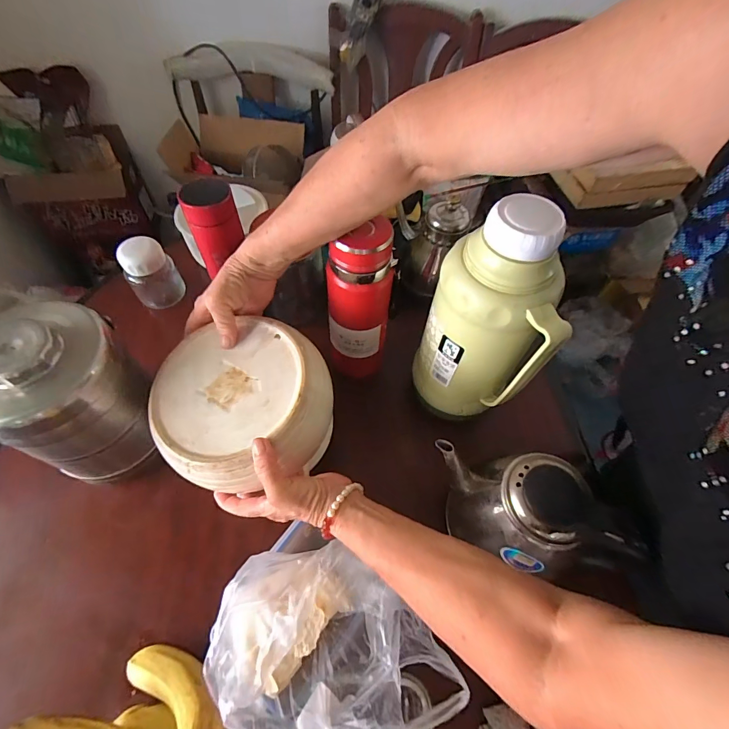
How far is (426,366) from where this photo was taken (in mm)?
501

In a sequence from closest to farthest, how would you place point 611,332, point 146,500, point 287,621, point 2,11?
point 287,621, point 146,500, point 2,11, point 611,332

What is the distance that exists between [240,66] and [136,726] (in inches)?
55.10

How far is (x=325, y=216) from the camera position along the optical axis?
352 millimetres

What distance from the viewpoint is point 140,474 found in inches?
19.33

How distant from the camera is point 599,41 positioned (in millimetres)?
199

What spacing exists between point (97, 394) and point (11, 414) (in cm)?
6.8

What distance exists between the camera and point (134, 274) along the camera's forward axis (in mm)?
598

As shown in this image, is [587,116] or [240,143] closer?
[587,116]

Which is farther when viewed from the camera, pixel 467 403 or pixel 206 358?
pixel 467 403

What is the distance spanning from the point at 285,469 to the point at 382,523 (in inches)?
4.50

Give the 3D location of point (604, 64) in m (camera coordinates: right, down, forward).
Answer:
(0.122, -0.152, 0.196)

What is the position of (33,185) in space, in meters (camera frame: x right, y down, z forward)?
(-1.071, -0.580, 1.250)

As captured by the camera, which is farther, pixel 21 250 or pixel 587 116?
pixel 21 250

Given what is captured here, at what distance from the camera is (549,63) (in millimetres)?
219

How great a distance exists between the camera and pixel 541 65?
22.3 centimetres

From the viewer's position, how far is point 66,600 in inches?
17.12

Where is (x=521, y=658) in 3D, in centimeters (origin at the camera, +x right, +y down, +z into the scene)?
(9.5, 17.9, 23.5)

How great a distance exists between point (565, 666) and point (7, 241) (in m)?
1.878

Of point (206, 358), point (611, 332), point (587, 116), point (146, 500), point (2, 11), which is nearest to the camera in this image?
point (587, 116)

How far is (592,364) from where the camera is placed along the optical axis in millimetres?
1388

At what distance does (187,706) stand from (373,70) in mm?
1434

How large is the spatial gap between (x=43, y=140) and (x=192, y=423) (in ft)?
4.487
